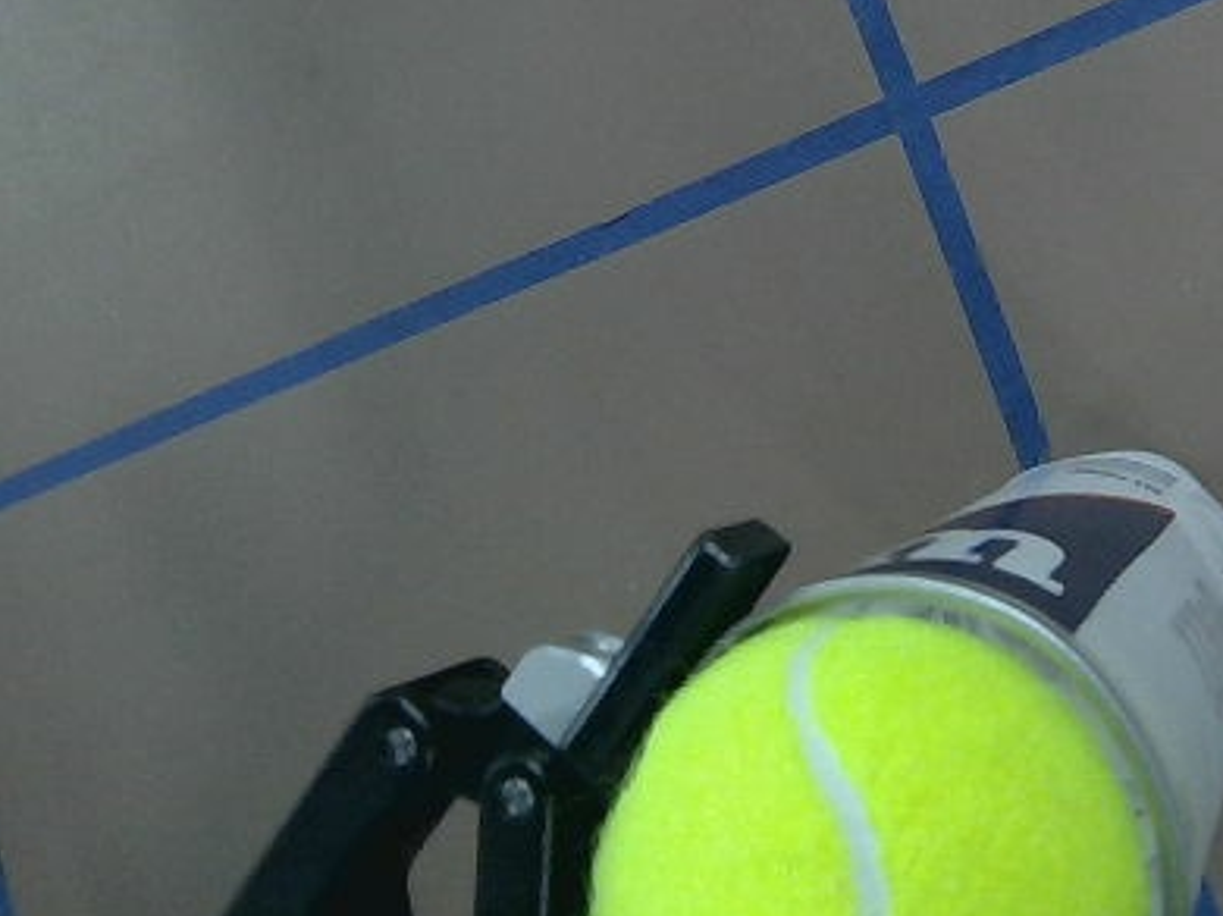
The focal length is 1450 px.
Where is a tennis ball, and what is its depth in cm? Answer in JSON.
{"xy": [870, 823], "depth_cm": 12.7}
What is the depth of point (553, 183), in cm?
43.9
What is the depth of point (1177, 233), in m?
0.378
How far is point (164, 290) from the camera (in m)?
0.488
